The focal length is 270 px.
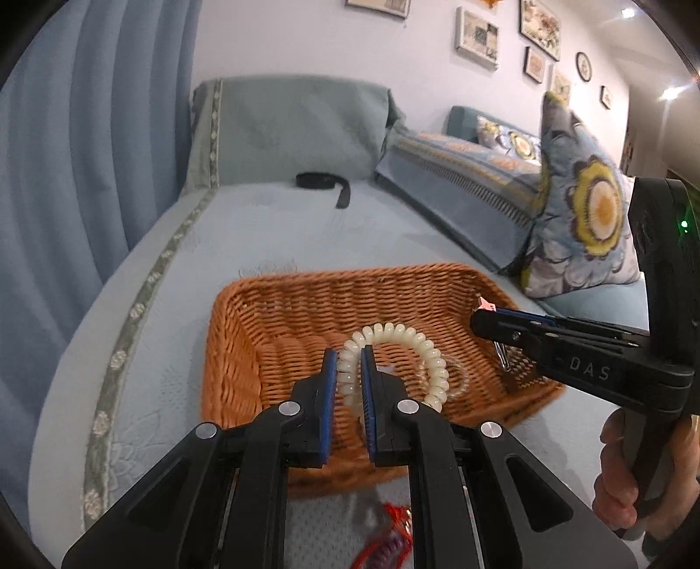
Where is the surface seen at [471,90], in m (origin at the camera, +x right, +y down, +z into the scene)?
(0.657, -1.079, 1.052)

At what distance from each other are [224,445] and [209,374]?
10.8 cm

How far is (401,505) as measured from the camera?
0.462 feet

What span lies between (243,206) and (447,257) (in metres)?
0.510

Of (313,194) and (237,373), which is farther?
(313,194)

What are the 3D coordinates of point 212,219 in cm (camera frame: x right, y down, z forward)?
(-32.4, -16.6, 56.2)

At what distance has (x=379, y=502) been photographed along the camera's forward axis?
0.485ft

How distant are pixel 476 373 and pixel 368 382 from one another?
197mm

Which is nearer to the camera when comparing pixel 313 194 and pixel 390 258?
pixel 390 258

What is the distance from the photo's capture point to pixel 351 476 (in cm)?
11.6

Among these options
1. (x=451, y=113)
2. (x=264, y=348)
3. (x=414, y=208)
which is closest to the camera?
(x=264, y=348)

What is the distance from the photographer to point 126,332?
24.4 centimetres

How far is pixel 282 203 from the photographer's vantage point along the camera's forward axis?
2.213ft

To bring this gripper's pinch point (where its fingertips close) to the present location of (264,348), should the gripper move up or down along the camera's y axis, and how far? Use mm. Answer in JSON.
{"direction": "down", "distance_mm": 22}

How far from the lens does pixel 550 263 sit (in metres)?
0.373

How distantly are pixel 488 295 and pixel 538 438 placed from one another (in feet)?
0.556

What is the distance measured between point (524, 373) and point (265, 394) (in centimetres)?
24.2

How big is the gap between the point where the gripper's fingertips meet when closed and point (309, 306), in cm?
14.1

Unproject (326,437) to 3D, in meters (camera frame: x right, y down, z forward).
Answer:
(-0.007, 0.043, 0.069)

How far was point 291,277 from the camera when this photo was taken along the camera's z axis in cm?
25.5

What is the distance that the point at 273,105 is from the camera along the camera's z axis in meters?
0.806

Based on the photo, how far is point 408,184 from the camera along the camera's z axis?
81.6 cm

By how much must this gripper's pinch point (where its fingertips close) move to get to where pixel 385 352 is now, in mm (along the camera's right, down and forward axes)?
(34, 26, 123)

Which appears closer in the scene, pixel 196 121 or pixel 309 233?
pixel 309 233

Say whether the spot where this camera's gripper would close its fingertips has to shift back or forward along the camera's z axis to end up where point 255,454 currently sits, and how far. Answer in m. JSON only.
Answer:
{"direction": "back", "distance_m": 0.074}

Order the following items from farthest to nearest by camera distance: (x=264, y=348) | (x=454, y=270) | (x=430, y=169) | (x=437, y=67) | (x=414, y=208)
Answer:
(x=437, y=67)
(x=414, y=208)
(x=430, y=169)
(x=454, y=270)
(x=264, y=348)

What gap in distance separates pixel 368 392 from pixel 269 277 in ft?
0.608
